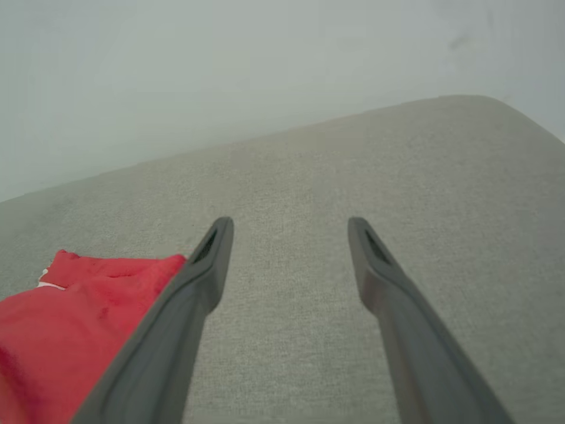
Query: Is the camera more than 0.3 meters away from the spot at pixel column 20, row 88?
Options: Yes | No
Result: Yes
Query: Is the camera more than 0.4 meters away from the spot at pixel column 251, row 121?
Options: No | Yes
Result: Yes
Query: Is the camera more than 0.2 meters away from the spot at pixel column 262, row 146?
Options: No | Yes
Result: Yes
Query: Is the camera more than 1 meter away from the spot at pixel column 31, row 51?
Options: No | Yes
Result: No
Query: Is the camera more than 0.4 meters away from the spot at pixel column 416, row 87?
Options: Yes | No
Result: Yes
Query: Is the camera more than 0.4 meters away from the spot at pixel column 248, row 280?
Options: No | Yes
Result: No
